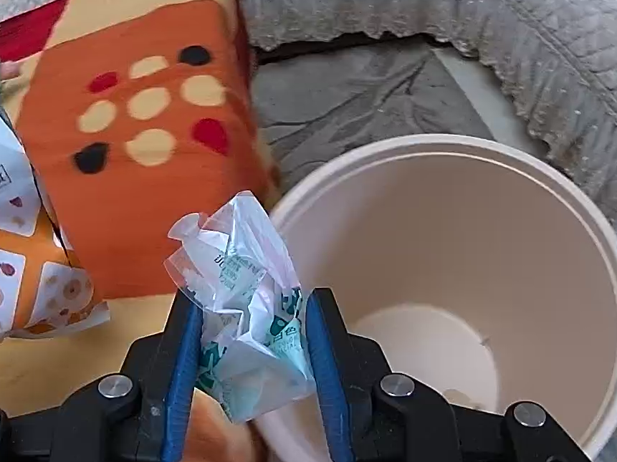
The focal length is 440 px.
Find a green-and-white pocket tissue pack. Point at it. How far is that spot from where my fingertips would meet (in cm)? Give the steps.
Where the fingertips would meet: pixel (249, 312), depth ≈ 12.9 cm
Green-and-white pocket tissue pack: pixel (231, 265), depth ≈ 11.4 cm
Forward = object depth - fingertip depth = 11.4 - 12.9 = -1.5 cm
Right of the fingertips ≈ -0.5 cm
Down from the fingertips ≈ -1.7 cm
Straight-line distance = sqrt(forward^2 + right^2 + down^2) = sqrt((-1.5)^2 + (-0.5)^2 + (-1.7)^2) = 2.3 cm
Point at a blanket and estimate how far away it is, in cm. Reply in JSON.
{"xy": [127, 104], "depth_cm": 31.2}
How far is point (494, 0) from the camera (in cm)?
78.9
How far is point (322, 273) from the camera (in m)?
0.368
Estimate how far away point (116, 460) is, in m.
0.064
